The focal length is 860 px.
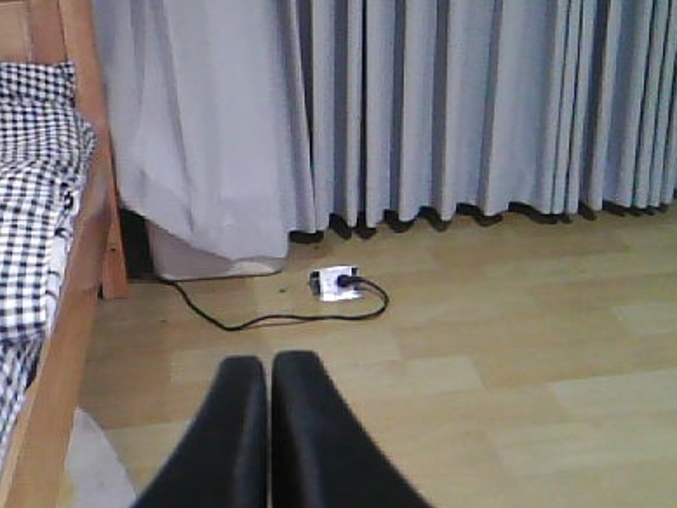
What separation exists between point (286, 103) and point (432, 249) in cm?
53.1

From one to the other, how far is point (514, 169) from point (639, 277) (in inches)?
16.65

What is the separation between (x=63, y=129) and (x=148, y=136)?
0.354 metres

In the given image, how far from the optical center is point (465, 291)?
2.045 m

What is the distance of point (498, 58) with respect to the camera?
7.087 feet

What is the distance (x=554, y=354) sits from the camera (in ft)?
5.957

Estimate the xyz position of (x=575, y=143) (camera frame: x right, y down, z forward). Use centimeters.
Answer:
(60.2, -28.5, 226.4)

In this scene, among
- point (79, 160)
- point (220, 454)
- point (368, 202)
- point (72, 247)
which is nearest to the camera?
point (220, 454)

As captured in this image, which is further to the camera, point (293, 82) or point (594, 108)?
point (594, 108)

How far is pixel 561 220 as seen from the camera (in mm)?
2389

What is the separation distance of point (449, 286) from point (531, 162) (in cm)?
46.9

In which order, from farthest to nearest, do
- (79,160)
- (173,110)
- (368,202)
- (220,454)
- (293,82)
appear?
(368,202), (293,82), (173,110), (79,160), (220,454)

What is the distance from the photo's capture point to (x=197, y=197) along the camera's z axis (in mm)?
1951

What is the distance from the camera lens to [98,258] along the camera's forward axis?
1.640 metres

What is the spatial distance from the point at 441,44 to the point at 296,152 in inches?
17.58

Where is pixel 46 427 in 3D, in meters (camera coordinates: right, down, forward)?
(-0.368, 0.218, 1.081)

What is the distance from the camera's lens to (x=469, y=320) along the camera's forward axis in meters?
1.931

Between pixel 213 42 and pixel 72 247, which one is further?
pixel 213 42

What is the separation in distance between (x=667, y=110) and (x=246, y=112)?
1089mm

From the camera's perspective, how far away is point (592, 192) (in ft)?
7.641

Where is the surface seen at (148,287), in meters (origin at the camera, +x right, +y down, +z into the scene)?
(-0.459, 0.083, 2.076)

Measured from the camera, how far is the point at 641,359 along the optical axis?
1.794 metres

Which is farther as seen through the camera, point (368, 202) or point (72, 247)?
point (368, 202)
